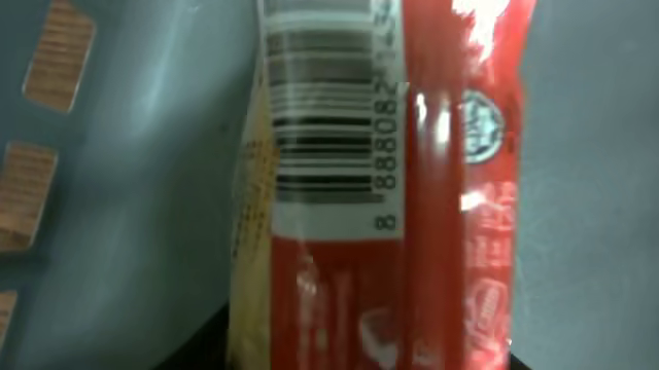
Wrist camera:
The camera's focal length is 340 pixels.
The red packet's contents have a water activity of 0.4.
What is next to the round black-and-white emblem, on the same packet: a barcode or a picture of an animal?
A barcode
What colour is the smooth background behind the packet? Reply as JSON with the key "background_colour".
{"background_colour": "grey"}
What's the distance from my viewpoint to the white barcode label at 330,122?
In camera coordinates, the white barcode label at 330,122 has a depth of 5 cm.
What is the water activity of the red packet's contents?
0.4
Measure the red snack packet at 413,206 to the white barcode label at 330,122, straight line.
Measured in 3D, the distance from the red snack packet at 413,206 to the white barcode label at 330,122 is 2 cm.
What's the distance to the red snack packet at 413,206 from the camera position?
The red snack packet at 413,206 is at a depth of 5 cm.
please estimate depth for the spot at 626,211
The distance from the camera to the spot at 626,211 is 11 cm.
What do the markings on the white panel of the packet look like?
They are dark parallel bars with a row of printed digits alongside, forming a barcode.
